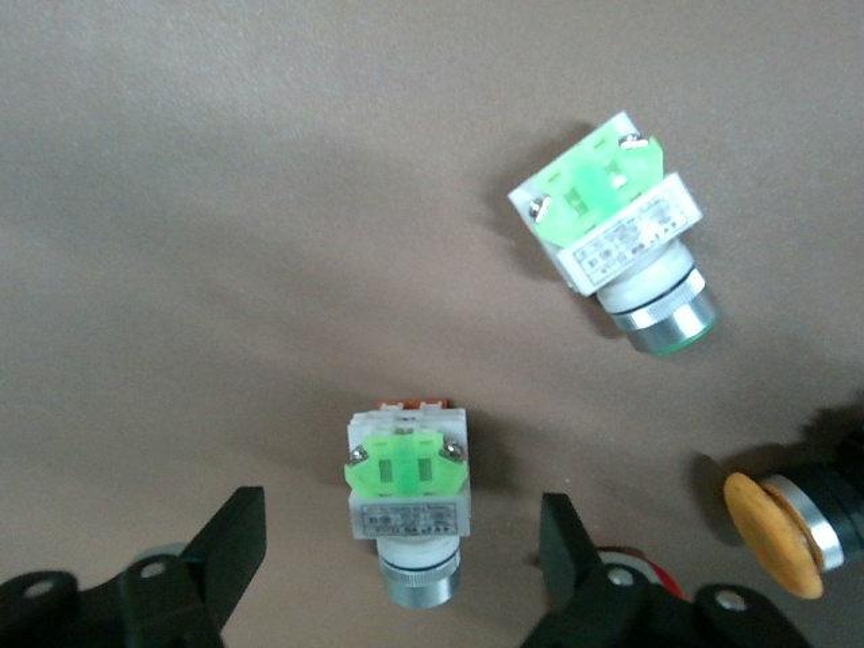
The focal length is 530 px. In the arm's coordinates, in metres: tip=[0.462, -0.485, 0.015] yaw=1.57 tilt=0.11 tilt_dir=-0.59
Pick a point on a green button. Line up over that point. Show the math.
Green button: at (405, 502)
Going straight down, the gripper lands at: (403, 527)
Error right in the image ≈ 0.002 m
Error up in the image ≈ 0.013 m
Image right, in the arm's axes = (cos(yaw), sin(yaw)) = (cos(1.57), sin(1.57)) = (0.001, 1.000)
Image up, in the arm's axes = (-sin(yaw), cos(yaw)) = (-1.000, 0.001)
Move = error right × image right + error up × image up = 0.002 × (0.001, 1.000) + 0.013 × (-1.000, 0.001) = (-0.013, 0.002) m
Target = tip + move = (0.462, -0.485) + (-0.013, 0.002) = (0.449, -0.483) m
Distance to move = √((-0.013)² + 0.002²) = 0.013 m
Lined up already (within 0.02 m)? 0.013 < 0.02, so yes
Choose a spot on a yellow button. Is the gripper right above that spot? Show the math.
Yellow button: at (776, 533)
Going straight down, the gripper lands at: (403, 527)
Error right in the image ≈ 0.111 m
Error up in the image ≈ 0.001 m
Image right, in the arm's axes = (cos(yaw), sin(yaw)) = (cos(1.57), sin(1.57)) = (0.001, 1.000)
Image up, in the arm's axes = (-sin(yaw), cos(yaw)) = (-1.000, 0.001)
Move = error right × image right + error up × image up = 0.111 × (0.001, 1.000) + 0.001 × (-1.000, 0.001) = (-0.001, 0.111) m
Target = tip + move = (0.462, -0.485) + (-0.001, 0.111) = (0.461, -0.374) m
Distance to move = √((-0.001)² + 0.111²) = 0.111 m
Lined up (within 0.02 m)? 0.111 ≥ 0.02, so no
